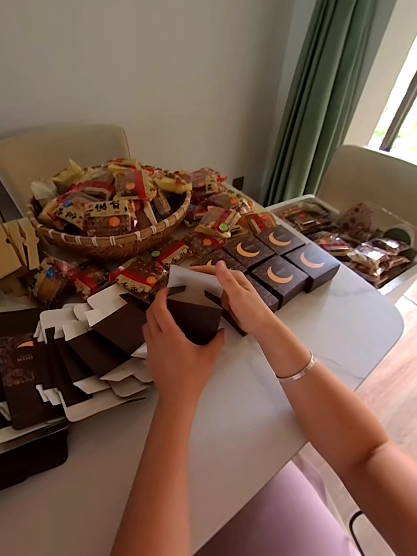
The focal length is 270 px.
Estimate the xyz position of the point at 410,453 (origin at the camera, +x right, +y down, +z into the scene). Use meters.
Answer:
(0.762, 0.660, 1.021)

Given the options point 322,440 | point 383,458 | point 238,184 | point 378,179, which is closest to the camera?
point 383,458

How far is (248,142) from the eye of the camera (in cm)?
160.6

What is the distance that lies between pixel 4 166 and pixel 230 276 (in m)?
0.90

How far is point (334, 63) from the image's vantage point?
1.05 m

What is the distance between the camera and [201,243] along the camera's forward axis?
0.62 metres

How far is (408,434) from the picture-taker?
1.04 meters

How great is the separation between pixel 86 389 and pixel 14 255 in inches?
12.59

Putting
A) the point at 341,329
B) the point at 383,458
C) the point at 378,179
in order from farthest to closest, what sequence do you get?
the point at 378,179 → the point at 341,329 → the point at 383,458

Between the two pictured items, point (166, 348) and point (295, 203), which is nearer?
point (166, 348)

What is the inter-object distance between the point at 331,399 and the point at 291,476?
0.936ft

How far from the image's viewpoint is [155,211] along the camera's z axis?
2.014 ft

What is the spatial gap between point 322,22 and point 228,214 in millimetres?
973

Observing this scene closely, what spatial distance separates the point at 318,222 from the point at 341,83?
0.64m

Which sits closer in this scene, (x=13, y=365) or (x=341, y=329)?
(x=13, y=365)

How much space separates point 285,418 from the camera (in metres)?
0.41

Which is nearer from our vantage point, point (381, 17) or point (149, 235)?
point (149, 235)

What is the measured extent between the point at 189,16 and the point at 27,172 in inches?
40.04

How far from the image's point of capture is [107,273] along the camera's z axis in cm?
55.3

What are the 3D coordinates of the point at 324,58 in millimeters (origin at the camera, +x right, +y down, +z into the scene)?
(453, -859, 1063)

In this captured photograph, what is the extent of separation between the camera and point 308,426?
37.7 cm

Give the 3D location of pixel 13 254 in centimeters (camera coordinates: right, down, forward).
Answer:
(-37.3, -4.5, 51.8)

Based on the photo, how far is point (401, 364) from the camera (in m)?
1.22
